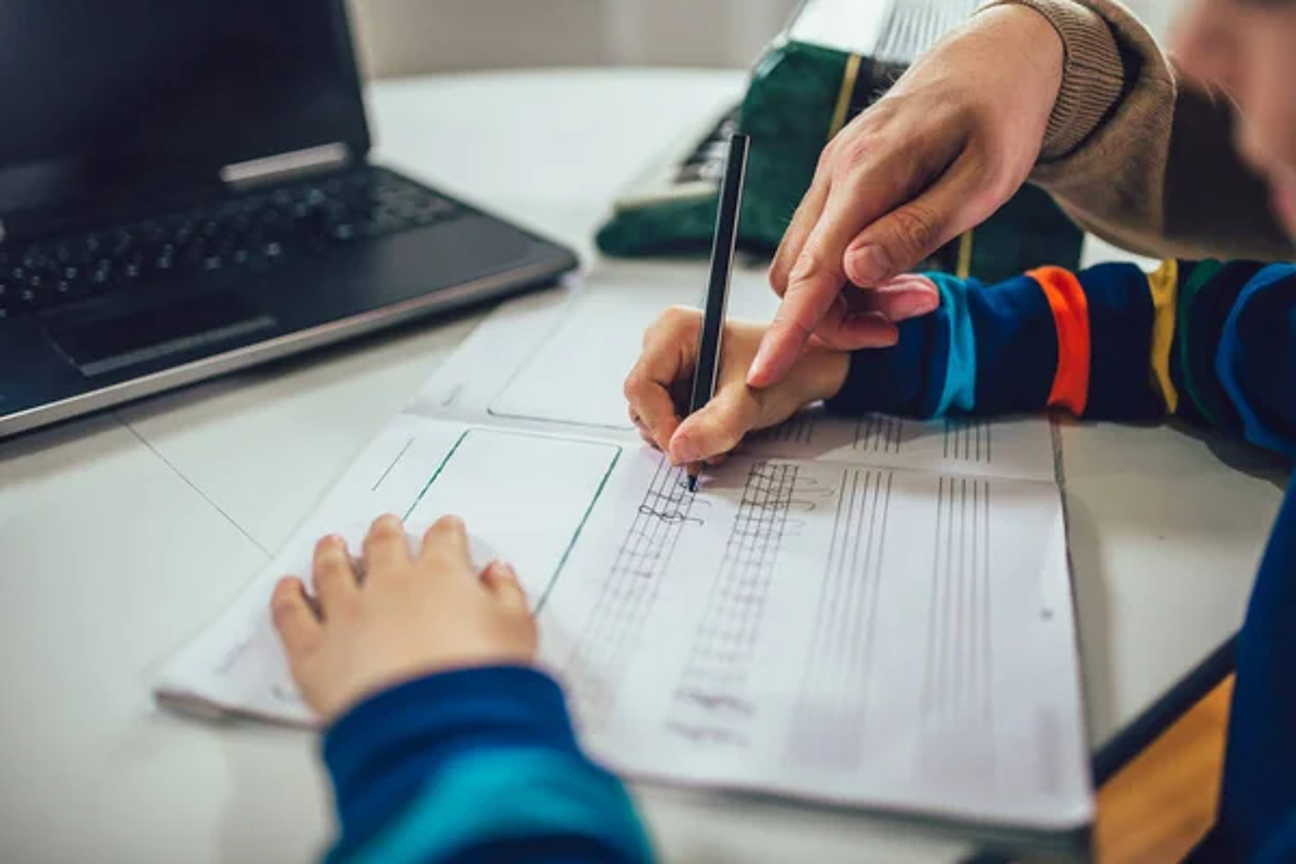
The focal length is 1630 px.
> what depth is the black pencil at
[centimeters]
The depth is 66.4 centimeters.
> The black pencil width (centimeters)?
Somewhere near 0.7 centimeters.
